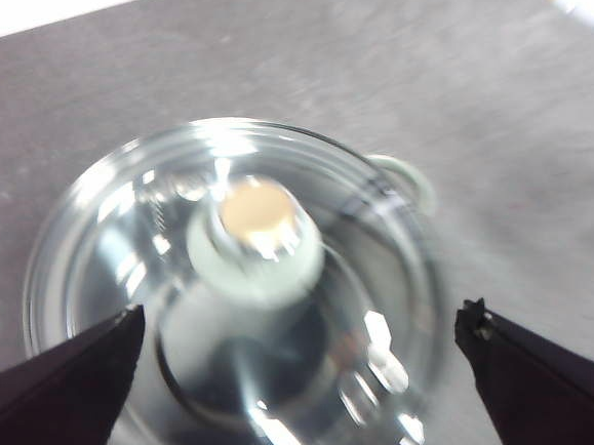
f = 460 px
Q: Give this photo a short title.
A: Glass lid with pale green knob
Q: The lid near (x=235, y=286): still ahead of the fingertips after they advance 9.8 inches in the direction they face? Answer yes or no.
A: no
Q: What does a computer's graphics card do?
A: It does the calculations needed to produce the images shown on a screen.
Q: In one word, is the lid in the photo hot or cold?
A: Unknown
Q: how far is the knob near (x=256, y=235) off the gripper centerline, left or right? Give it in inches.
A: left: 1 inch
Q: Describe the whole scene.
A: A round, clear glass lid with a pale green and tan knob is seen from above on a dark grey surface. Bright reflections shine on the glass, and a small pale green loop sticks out behind it. Two dark gripper fingers reach in from the lower left and right.
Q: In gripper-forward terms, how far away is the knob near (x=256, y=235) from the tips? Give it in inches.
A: 4 inches
